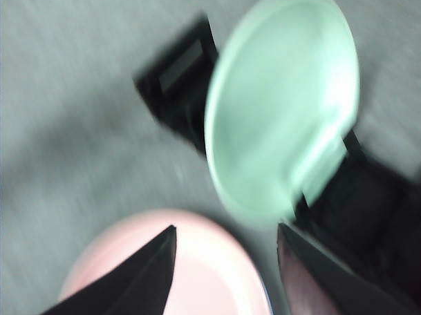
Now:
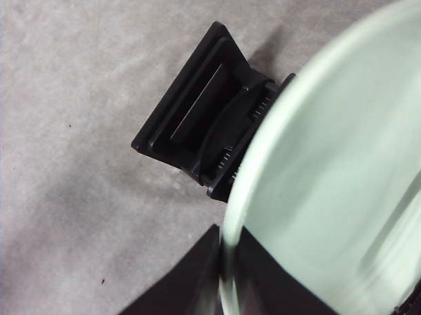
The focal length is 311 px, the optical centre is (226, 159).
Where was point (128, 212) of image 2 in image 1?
[110, 154]
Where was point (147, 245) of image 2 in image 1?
[123, 178]
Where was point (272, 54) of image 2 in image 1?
hidden
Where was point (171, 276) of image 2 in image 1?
on the gripper
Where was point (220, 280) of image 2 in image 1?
on the gripper
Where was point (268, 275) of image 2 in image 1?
on the gripper
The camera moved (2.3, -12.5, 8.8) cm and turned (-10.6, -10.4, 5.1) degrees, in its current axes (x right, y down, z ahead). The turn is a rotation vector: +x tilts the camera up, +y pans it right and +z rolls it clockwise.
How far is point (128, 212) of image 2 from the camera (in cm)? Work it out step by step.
In image 1: (110, 154)
Lens distortion: small
With the camera's turn undone = (110, 154) rotated by (10.6, 10.4, -5.1) degrees = (167, 105)
Disparity in y = 105 − 212 = -107 px
Pixels from centre = 105 − 159 = -54 px
Depth = (focal length × move down − pixels from centre × move ahead) / disparity = (311 × (-12.5) − (-54) × 8.8) / (-107) = (-3887.5 − (-475.2)) / (-107) = -3412.3 / (-107) = 31.9 cm
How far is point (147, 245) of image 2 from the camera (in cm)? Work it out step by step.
In image 1: (123, 178)
Lens distortion: small
With the camera's turn undone = (123, 178) rotated by (10.6, 10.4, -5.1) degrees = (182, 127)
Disparity in y = 127 − 245 = -118 px
Pixels from centre = 127 − 159 = -32 px
Depth = (focal length × move down − pixels from centre × move ahead) / disparity = (311 × (-12.5) − (-32) × 8.8) / (-118) = (-3887.5 − (-281.6)) / (-118) = -3605.9 / (-118) = 30.6 cm
